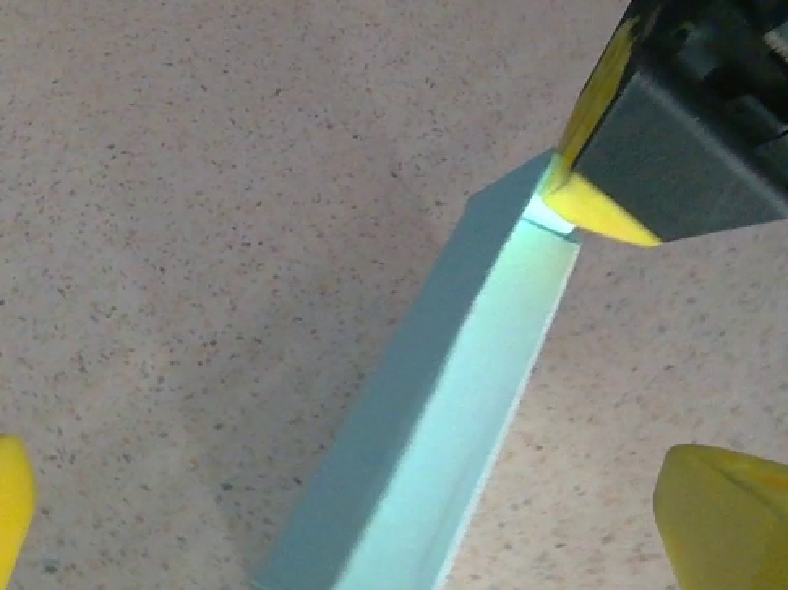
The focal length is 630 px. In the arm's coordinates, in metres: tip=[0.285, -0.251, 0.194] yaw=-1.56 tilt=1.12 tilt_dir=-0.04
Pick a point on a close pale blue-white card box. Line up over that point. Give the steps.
Close pale blue-white card box: pixel (364, 551)
Going straight down, the gripper lands at: (315, 566)
Error right in the image ≈ 0.011 m
Error up in the image ≈ 0.002 m
Image right, in the arm's axes = (cos(yaw), sin(yaw)) = (cos(-1.56), sin(-1.56)) = (0.011, -1.000)
Image up, in the arm's axes = (-sin(yaw), cos(yaw)) = (1.000, 0.011)
Move = error right × image right + error up × image up = 0.011 × (0.011, -1.000) + 0.002 × (1.000, 0.011) = (0.002, -0.011) m
Goal = tip + move = (0.285, -0.251) + (0.002, -0.011) = (0.287, -0.262) m
Distance to move = √(0.002² + (-0.011)²) = 0.011 m
Lined up already (within 0.02 m)? 0.011 < 0.02, so yes
